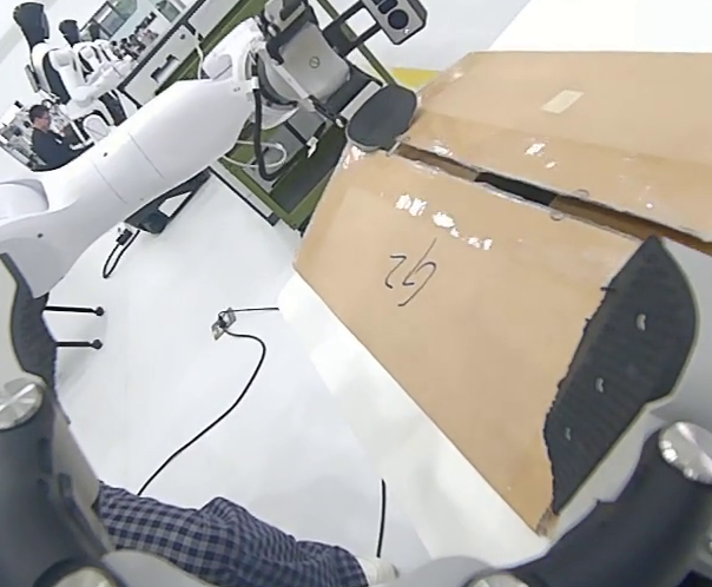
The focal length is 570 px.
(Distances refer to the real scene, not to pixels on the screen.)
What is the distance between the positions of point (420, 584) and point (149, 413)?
2.34 m

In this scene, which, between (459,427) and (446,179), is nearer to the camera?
(459,427)

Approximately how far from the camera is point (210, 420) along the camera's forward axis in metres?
1.92

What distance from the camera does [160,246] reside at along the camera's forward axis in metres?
3.31

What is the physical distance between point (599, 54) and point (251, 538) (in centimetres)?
83.6

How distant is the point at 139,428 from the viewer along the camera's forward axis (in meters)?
2.19

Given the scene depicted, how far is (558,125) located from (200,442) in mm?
1774

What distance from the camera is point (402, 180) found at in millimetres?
417

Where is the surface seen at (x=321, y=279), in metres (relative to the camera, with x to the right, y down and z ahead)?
(-0.029, -0.011, 0.434)

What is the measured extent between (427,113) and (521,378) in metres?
0.26

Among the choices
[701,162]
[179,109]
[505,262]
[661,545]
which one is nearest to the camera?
[661,545]

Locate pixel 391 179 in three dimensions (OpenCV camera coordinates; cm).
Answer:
(2.5, -8.8, 43.1)

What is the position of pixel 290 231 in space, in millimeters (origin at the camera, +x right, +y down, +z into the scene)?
(-290, -261, 2357)

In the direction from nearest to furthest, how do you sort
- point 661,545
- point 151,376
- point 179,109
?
point 661,545 → point 179,109 → point 151,376

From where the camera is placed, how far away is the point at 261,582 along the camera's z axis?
877 mm

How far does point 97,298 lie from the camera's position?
137.35 inches

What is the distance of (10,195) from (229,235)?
2.25 metres

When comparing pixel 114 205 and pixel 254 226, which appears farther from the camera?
pixel 254 226

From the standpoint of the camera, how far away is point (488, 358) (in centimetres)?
28.5

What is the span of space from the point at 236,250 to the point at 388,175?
2.22 m

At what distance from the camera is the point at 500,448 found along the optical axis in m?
0.26

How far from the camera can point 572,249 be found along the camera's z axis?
28.0cm

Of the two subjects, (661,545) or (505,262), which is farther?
(505,262)
